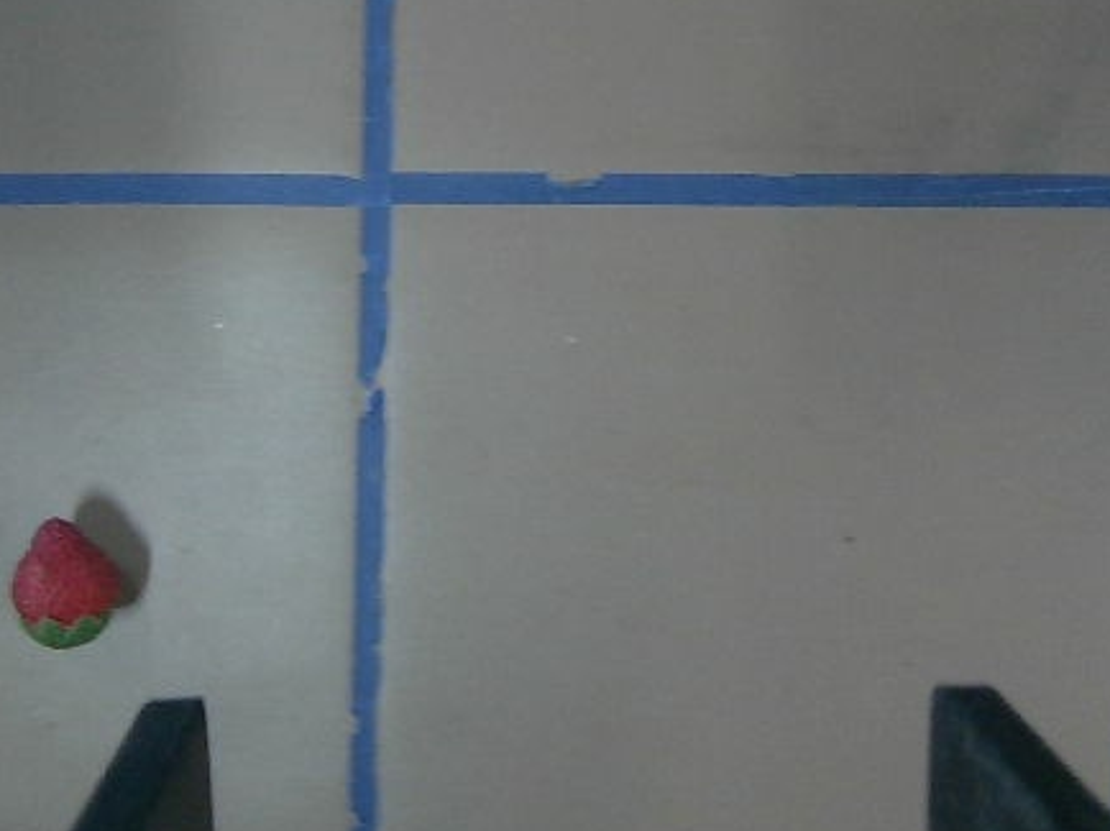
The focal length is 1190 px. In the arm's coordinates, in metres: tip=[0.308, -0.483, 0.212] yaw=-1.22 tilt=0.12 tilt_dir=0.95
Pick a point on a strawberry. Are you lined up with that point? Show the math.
Strawberry: at (67, 584)
Going straight down, the gripper lands at: (566, 473)
Error right in the image ≈ -0.157 m
Error up in the image ≈ -0.031 m
Image right, in the arm's axes = (cos(yaw), sin(yaw)) = (cos(-1.22), sin(-1.22)) = (0.344, -0.939)
Image up, in the arm's axes = (-sin(yaw), cos(yaw)) = (0.939, 0.344)
Move = error right * image right + error up * image up = -0.157 * (0.344, -0.939) + (-0.031) * (0.939, 0.344) = (-0.083, 0.137) m
Target = tip + move = (0.308, -0.483) + (-0.083, 0.137) = (0.225, -0.346) m
Distance to move = sqrt((-0.083)^2 + 0.137^2) = 0.160 m
Lined up (within 0.02 m)? 0.160 >= 0.02, so no
